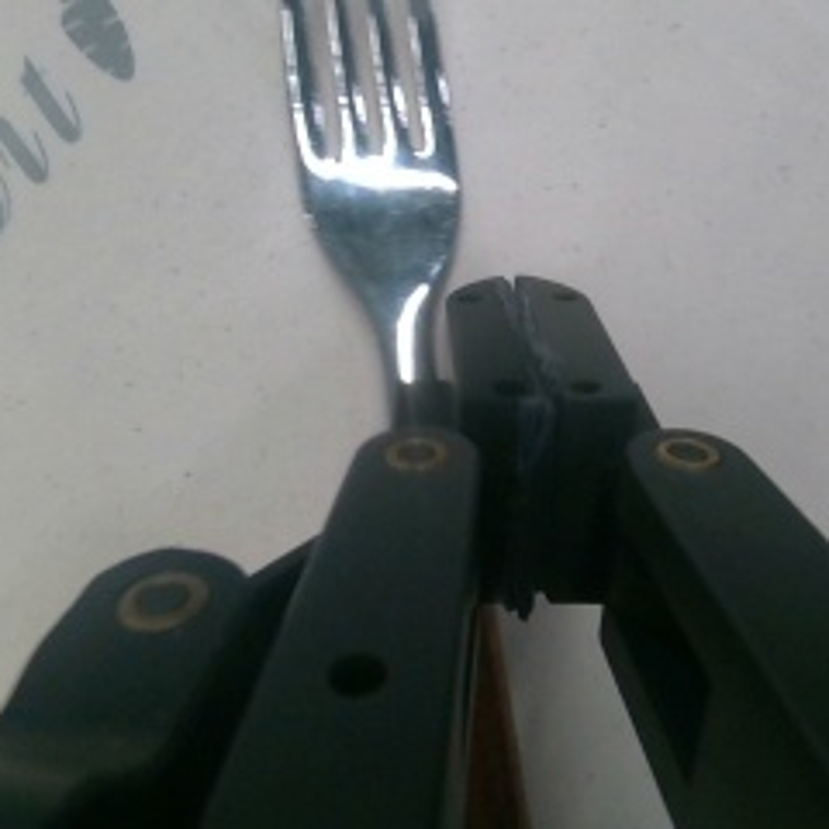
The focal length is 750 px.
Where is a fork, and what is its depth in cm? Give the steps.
Position in the image: (371, 119)
Endpoints: (311, 217), (458, 198)
Size in pixels = sqrt((458 - 311)^2 + (217 - 198)^2) = 148 px
Real size ≈ 2.3 cm
Distance from the camera = focal length * real size / size in pixels = 750 * 2.3 / 148 = 11.7 cm
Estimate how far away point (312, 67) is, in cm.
11.6
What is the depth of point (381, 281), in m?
0.113
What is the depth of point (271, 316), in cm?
11.2
